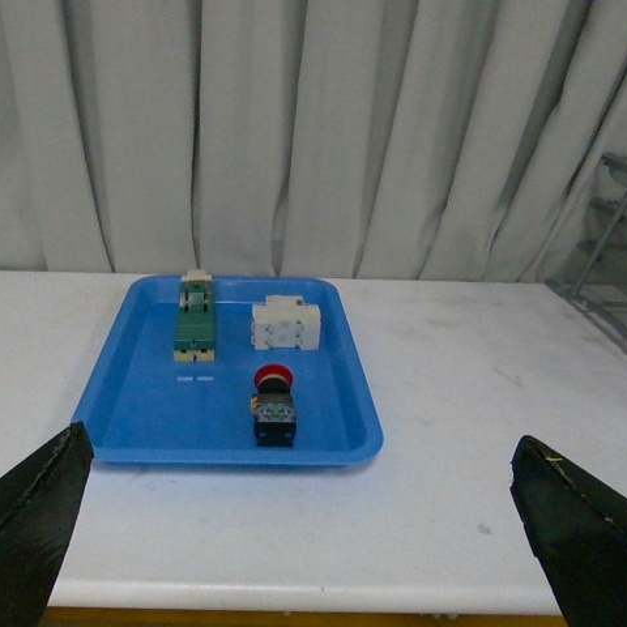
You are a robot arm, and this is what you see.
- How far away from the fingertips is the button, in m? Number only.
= 0.366
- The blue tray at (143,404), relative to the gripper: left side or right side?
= left
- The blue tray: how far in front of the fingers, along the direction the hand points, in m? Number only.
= 0.325
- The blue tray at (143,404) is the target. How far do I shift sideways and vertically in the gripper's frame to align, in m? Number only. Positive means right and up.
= -0.109, -0.257
